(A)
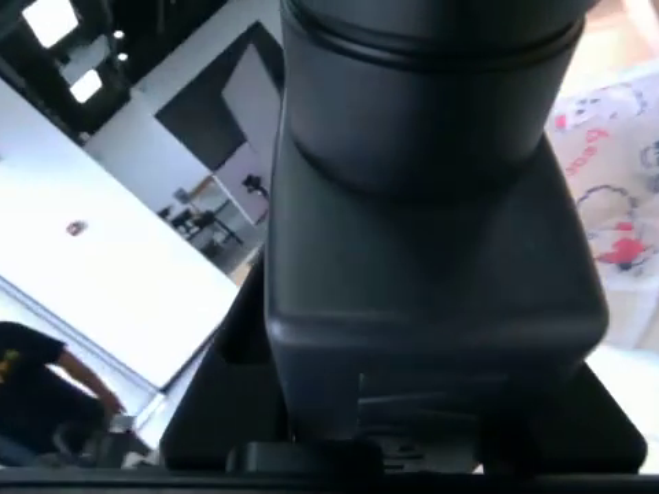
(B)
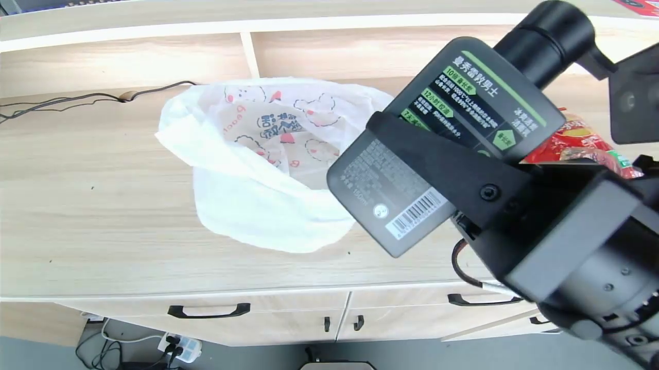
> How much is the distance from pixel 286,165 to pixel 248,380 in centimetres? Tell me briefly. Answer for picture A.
distance from pixel 286,165 to pixel 248,380 is roughly 3.7 centimeters
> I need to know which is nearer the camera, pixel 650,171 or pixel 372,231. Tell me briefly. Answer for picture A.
Comparing pixel 650,171 and pixel 372,231, the smaller distance from the camera belongs to pixel 372,231.
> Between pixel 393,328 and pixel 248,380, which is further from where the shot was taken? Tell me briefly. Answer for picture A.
From the camera's viewpoint, the farther of pixel 248,380 and pixel 393,328 is pixel 248,380.
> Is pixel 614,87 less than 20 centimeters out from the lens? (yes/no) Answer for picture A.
No
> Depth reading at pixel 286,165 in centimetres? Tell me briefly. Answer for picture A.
The estimated depth of pixel 286,165 from the camera is 6.9 centimeters.
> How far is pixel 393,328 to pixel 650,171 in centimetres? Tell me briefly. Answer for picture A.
The segment joining pixel 393,328 and pixel 650,171 has a length of 43.0 centimeters.
